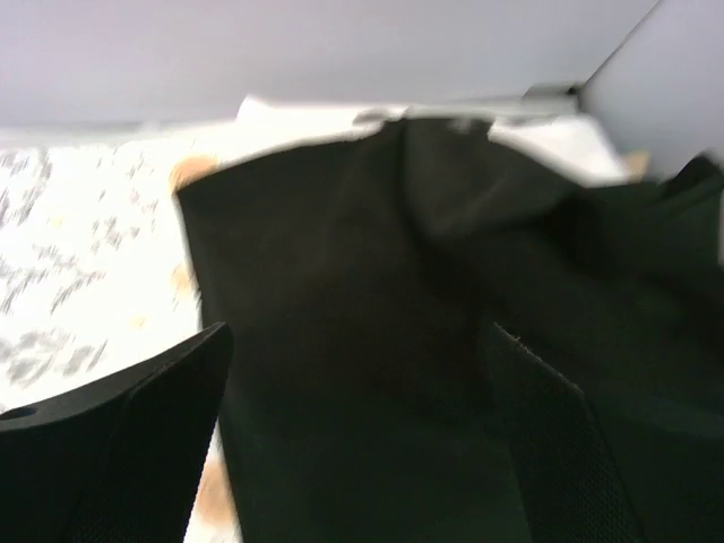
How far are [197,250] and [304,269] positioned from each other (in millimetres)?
55

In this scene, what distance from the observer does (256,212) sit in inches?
8.75

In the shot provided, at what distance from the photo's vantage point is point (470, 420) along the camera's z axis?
19.9 cm

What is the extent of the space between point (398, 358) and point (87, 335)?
20.9cm

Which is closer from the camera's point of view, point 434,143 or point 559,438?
point 559,438

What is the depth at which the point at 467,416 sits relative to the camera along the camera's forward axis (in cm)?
19.9

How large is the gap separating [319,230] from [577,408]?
0.154m

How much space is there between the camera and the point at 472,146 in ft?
0.728

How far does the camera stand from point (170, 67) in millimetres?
270

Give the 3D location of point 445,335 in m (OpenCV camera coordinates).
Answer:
(0.038, 0.027, 0.207)

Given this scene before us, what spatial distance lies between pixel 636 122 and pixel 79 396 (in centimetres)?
33.2

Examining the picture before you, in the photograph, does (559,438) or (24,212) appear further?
(24,212)

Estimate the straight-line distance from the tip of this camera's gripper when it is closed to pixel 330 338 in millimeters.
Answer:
58

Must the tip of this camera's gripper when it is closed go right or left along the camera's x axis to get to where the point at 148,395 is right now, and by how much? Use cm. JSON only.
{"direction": "left", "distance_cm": 4.3}

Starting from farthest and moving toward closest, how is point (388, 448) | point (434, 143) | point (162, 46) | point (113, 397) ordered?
point (162, 46) > point (434, 143) > point (388, 448) > point (113, 397)

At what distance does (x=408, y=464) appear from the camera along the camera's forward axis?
0.643ft

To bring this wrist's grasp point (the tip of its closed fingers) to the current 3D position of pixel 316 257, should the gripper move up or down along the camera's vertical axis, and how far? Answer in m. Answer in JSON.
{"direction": "up", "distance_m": 0.028}

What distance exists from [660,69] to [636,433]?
27.9cm

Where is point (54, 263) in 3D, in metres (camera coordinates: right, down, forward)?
(-0.202, -0.009, 0.288)

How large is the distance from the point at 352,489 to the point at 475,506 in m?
0.054

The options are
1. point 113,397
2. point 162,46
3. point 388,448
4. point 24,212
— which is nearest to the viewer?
point 113,397

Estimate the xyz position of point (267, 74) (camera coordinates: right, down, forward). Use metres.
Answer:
(-0.061, -0.130, 0.284)

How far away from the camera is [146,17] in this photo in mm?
232

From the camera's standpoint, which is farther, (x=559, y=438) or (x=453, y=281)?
(x=453, y=281)

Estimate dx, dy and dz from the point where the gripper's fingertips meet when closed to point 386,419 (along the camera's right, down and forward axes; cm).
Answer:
(1.2, 4.5, 4.9)

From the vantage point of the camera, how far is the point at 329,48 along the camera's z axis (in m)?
0.269

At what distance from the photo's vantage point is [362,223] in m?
0.216
